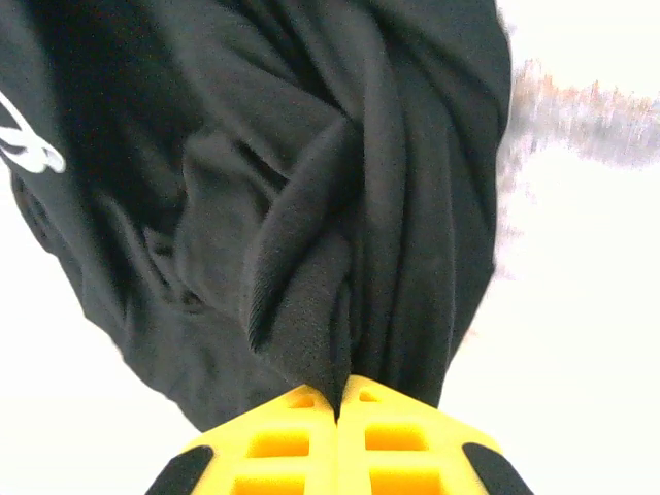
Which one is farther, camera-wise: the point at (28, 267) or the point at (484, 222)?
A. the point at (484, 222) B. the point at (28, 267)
B.

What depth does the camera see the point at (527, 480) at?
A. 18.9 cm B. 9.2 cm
A.

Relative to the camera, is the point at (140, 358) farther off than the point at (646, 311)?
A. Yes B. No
A.

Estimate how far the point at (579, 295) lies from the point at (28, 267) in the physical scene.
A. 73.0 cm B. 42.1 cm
B.

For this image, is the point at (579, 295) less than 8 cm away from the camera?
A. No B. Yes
A.

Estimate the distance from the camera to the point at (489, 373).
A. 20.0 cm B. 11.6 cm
A.

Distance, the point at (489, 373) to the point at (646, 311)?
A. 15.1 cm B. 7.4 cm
B.

